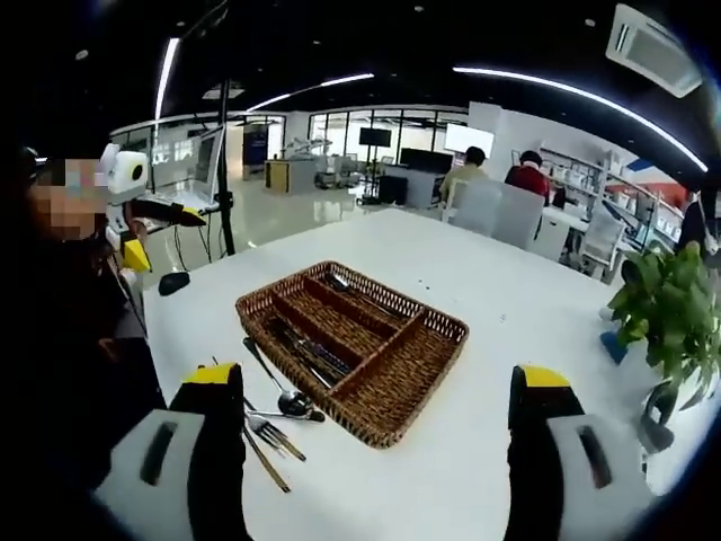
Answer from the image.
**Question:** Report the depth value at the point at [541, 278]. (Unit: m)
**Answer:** It's roughly 0.683m from the lens.

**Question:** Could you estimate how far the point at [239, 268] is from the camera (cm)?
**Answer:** That's 57.8cm.

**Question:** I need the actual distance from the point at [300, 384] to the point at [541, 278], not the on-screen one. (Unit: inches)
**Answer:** approx 31.7in

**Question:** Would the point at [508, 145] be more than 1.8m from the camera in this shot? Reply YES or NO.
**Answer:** YES.

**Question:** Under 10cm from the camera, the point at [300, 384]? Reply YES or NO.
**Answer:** NO.

